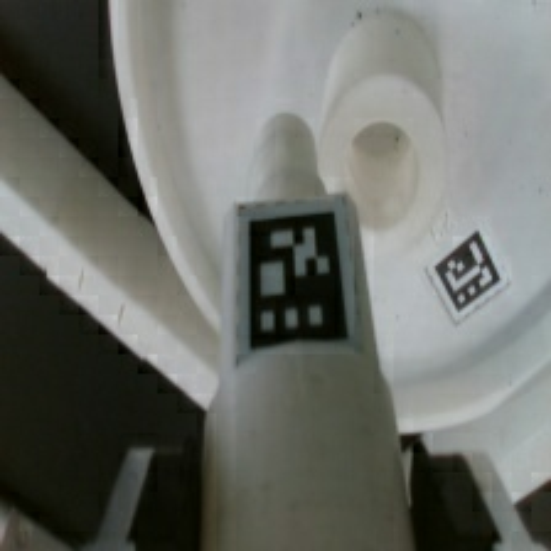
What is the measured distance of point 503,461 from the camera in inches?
7.23

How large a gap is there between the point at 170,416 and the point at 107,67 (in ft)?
0.479

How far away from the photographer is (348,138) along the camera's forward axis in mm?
133

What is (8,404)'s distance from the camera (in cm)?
30.5

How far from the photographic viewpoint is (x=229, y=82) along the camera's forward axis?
0.160m

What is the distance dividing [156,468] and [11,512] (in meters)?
0.414

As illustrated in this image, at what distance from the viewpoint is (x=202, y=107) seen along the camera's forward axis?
167mm

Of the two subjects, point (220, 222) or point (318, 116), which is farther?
point (220, 222)

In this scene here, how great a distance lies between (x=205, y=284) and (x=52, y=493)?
0.845 ft

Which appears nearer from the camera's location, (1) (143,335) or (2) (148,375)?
(1) (143,335)

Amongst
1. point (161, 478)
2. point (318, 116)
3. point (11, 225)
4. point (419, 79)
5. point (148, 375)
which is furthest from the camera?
point (148, 375)

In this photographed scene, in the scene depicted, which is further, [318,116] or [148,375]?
[148,375]

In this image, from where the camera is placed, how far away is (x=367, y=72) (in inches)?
4.95

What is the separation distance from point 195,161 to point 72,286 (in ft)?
0.236

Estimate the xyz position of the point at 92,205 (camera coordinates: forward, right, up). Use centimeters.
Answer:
(19.3, -9.3, 1.8)

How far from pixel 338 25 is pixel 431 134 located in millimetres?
42

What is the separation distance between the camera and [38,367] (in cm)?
27.7

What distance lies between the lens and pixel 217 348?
205mm

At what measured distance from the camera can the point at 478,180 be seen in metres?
0.157

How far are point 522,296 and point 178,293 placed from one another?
164mm

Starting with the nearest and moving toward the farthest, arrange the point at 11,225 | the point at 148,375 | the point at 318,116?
the point at 318,116 → the point at 11,225 → the point at 148,375

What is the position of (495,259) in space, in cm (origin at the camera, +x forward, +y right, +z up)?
(17.0, 9.4, 0.3)

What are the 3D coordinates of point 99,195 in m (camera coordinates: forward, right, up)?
(0.196, -0.090, 0.021)
